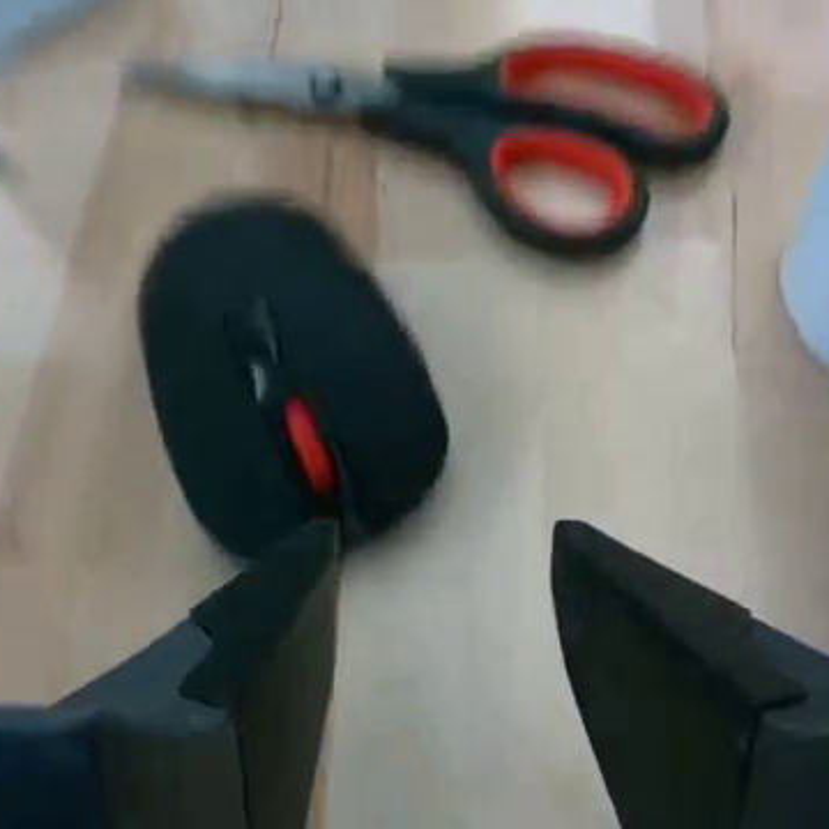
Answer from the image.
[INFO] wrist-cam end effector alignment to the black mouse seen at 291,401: 2.8 cm left and 0.6 cm up.
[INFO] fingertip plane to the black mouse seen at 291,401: 5.3 cm.
